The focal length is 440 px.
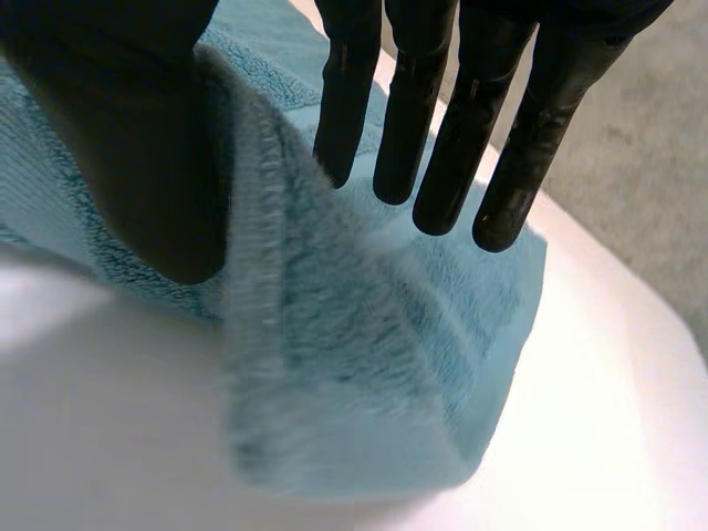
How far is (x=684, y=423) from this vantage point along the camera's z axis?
0.316 metres

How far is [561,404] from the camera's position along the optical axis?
0.740 feet

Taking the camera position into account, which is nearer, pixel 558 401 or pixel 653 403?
pixel 558 401

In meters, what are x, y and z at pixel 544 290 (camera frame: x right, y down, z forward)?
(0.145, 0.021, 0.324)

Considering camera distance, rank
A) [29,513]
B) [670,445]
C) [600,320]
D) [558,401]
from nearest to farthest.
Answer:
1. [29,513]
2. [558,401]
3. [670,445]
4. [600,320]

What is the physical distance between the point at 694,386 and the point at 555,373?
0.253 metres

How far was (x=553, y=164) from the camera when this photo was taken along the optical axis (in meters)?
0.576

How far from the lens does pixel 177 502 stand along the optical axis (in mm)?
101

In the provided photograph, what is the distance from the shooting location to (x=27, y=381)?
10.1 cm

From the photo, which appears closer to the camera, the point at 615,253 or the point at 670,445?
the point at 670,445

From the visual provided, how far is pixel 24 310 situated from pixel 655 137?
0.627 meters

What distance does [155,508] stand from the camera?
98 mm

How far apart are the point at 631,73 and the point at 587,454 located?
482mm

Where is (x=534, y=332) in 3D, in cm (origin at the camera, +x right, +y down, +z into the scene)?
(11.2, 4.3, 26.4)

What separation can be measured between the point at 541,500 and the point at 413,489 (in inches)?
2.58

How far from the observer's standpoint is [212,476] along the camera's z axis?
10.9 centimetres

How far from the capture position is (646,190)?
1.769 feet

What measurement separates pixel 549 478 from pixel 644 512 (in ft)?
0.229

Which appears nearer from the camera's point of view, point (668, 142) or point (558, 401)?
point (558, 401)

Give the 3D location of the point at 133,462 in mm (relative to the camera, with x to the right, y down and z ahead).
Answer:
(-51, 48, 102)

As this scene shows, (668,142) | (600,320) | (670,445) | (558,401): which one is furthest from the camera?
(668,142)

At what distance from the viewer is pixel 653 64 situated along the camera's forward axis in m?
0.496
